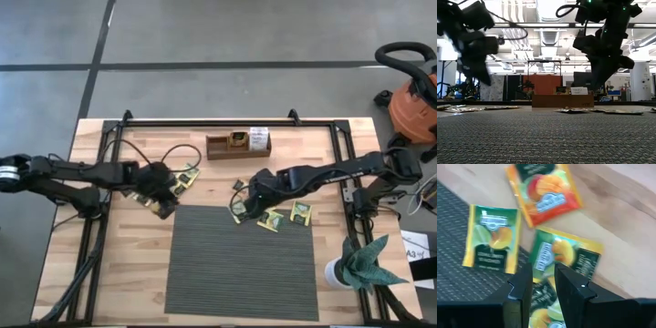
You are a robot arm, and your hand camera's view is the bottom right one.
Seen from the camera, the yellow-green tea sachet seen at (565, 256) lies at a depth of 169 millimeters.
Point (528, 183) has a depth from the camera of 168 millimeters.
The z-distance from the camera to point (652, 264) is 169 millimeters.
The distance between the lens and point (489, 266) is 174 millimeters.
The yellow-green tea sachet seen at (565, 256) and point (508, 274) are 70 millimeters apart.
